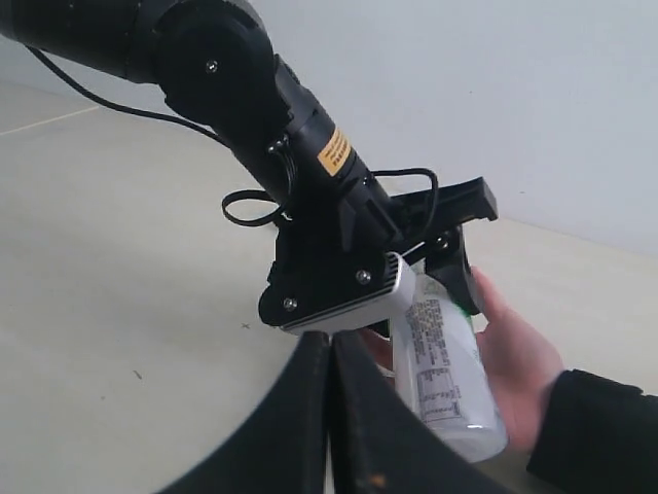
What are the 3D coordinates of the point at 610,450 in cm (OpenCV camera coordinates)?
(16.2, 12.8, 29.3)

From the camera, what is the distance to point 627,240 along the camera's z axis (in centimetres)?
65.7

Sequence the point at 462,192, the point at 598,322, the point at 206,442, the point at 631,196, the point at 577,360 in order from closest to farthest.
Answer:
the point at 462,192, the point at 206,442, the point at 577,360, the point at 598,322, the point at 631,196

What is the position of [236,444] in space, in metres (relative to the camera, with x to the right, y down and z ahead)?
(-0.013, 0.031, 0.072)

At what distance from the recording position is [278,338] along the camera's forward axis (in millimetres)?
486

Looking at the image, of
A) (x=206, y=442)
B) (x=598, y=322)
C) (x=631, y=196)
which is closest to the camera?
(x=206, y=442)

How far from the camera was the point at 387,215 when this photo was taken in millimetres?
306

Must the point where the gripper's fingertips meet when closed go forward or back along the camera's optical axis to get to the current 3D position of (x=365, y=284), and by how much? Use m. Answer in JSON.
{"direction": "forward", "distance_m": 0.155}

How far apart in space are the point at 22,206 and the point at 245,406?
0.465 m

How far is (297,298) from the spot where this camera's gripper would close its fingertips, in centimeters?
17.3

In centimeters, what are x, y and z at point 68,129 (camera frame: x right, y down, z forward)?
(-47.5, -18.0, 93.8)

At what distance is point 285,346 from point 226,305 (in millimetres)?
86

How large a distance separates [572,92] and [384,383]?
2.050ft

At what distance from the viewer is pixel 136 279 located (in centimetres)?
55.5

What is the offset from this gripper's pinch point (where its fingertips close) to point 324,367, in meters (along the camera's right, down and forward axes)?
(0.000, -0.005, -0.023)

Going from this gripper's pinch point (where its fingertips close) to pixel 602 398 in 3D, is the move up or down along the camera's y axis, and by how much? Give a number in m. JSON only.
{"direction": "down", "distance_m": 0.070}

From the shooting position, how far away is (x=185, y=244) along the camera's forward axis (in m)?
0.621

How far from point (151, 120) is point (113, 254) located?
484 mm

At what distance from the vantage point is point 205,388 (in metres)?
0.429

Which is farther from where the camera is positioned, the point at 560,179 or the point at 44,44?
the point at 560,179

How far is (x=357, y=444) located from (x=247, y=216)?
2.065 ft

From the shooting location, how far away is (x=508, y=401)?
1.101ft

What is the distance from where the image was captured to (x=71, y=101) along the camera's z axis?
3.502ft

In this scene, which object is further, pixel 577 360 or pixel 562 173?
pixel 562 173

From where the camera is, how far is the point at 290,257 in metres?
0.306

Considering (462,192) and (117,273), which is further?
(117,273)

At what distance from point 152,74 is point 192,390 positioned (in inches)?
10.73
